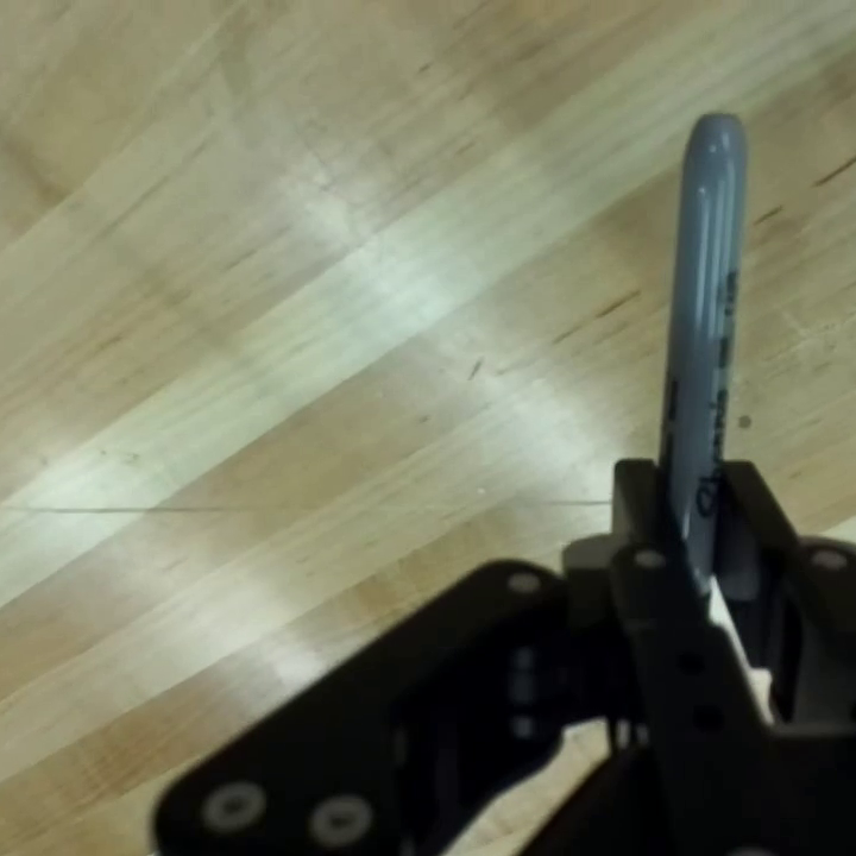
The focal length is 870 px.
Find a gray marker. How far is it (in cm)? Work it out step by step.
Pixel: (709, 239)
Edge pixels: (669, 349), (731, 354)
Span in the image = √((731 − 669)² + (354 − 349)²) = 62 px
Physical span ≈ 1.1 cm
Distance from the camera = focal length × physical span ÷ span in the image = 870 × 1.1 ÷ 62 = 15.4 cm
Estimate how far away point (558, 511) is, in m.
0.235
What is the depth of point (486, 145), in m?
0.201
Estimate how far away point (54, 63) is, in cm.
20.6
